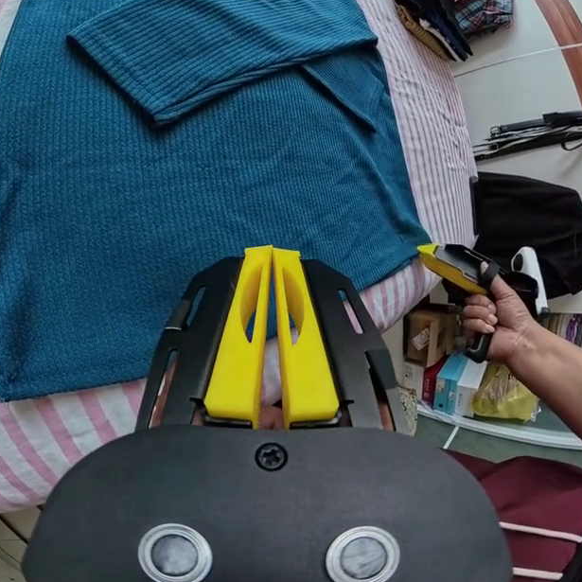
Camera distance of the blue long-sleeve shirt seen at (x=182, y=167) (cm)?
20.6 cm
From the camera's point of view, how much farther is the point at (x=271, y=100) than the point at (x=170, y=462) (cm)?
20.0 cm
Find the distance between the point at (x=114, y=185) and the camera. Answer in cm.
17.0 cm
